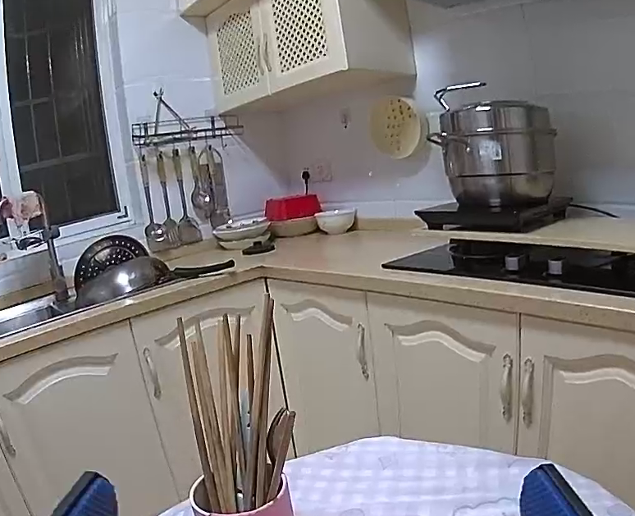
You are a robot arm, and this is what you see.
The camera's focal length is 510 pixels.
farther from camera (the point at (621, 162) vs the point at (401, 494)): The point at (621, 162)
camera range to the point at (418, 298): 107.7 cm
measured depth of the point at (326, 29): 144.8 cm
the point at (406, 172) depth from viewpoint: 176.7 cm
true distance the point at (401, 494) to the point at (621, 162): 113.0 cm
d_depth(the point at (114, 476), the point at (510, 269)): 18.6 cm
